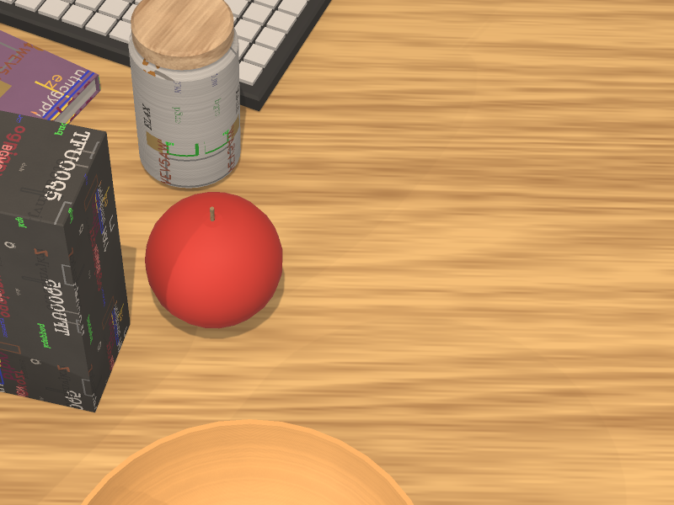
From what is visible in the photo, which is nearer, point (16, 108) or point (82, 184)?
point (82, 184)

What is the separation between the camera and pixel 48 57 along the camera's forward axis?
101.6cm

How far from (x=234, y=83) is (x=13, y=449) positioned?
260mm

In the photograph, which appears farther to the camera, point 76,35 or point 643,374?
point 76,35

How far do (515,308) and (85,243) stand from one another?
0.944ft

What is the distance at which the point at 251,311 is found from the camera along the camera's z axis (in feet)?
2.851

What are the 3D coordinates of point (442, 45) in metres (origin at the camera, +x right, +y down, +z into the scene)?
(0.076, -0.149, 1.061)

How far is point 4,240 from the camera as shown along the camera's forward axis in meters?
0.744

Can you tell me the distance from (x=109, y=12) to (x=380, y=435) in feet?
1.259

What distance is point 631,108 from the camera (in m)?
1.029

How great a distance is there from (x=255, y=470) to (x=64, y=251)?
0.552ft

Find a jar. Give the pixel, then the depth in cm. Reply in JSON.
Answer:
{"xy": [185, 90], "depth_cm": 89.0}

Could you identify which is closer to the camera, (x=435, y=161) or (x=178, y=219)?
(x=178, y=219)

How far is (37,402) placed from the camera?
86.2 centimetres

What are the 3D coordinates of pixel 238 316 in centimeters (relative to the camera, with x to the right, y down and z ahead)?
(-5.8, 3.8, 86.6)

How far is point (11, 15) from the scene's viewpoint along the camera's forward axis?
1046 millimetres

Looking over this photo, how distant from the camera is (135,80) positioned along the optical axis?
35.74 inches

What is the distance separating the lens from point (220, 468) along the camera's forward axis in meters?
0.810
